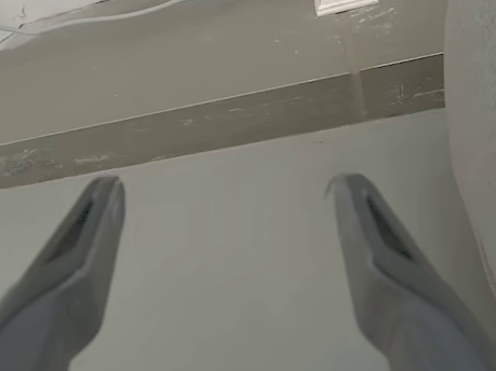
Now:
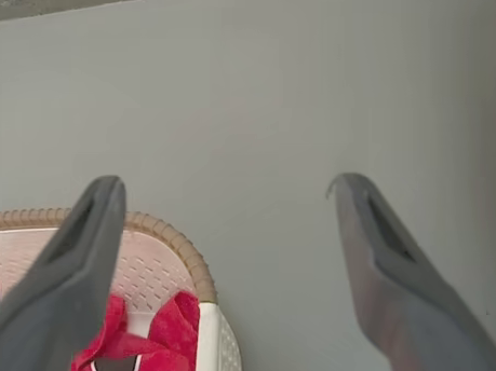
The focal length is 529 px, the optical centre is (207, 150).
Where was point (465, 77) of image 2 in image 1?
[437, 237]
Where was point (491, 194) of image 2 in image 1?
hidden
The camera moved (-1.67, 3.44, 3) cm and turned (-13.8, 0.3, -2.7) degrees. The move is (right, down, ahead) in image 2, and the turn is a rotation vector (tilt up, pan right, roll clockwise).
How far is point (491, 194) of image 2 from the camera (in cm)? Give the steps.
In image 1: hidden, so can't triangulate
Depth ≈ 38.3 cm
